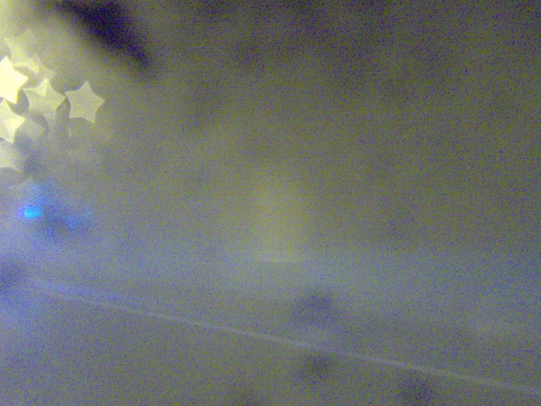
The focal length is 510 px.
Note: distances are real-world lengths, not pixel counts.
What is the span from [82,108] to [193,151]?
3.48 meters

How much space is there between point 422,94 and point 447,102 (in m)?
0.32

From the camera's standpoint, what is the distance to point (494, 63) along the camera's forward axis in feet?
19.5

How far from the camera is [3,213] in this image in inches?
533

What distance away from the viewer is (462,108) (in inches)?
245

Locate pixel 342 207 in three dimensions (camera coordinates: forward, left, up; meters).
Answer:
(7.22, -1.00, -0.05)

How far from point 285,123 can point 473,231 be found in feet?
10.1

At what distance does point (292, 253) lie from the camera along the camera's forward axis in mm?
7617

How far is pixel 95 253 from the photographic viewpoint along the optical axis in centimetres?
1063

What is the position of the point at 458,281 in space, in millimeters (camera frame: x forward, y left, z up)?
(6124, -2197, -894)

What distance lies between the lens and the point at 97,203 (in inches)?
429

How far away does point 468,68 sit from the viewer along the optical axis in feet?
20.2

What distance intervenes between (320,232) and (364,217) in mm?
734

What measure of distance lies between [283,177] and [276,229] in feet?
2.64

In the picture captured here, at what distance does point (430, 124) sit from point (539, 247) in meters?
1.84

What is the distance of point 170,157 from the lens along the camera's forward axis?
9379 millimetres

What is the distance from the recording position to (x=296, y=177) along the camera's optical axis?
301 inches

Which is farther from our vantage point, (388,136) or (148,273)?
(148,273)

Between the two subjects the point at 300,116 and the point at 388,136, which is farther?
the point at 300,116

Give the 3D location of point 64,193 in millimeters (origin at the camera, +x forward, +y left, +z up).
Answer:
(11778, 4917, 207)

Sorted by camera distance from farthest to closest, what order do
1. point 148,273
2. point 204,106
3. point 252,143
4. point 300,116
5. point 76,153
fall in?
point 76,153, point 148,273, point 204,106, point 252,143, point 300,116

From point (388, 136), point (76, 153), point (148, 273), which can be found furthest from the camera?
point (76, 153)

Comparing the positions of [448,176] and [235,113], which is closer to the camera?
[448,176]
